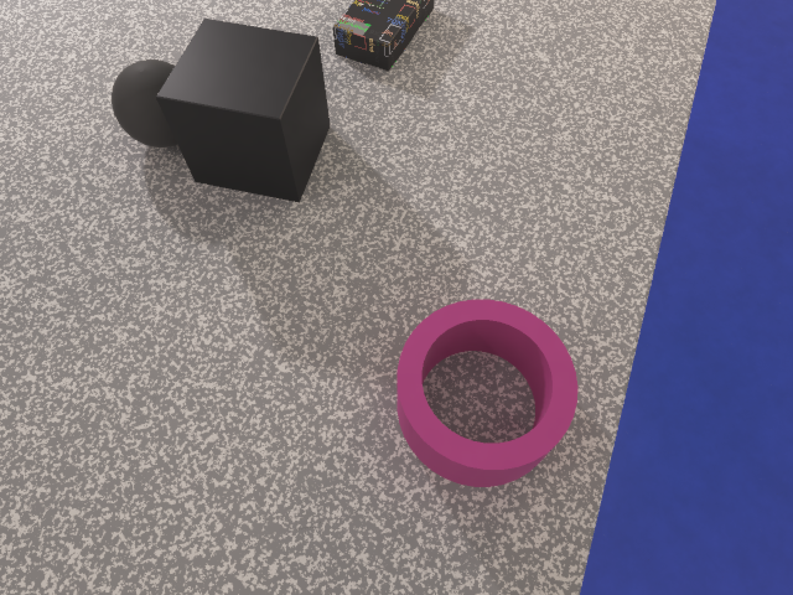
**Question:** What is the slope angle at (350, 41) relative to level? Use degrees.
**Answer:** ~90 degrees

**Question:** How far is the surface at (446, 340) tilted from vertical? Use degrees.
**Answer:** ~0 degrees

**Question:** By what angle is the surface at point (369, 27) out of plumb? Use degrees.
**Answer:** ~90 degrees

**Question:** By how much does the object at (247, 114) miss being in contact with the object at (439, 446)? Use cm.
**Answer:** ~16 centimetres

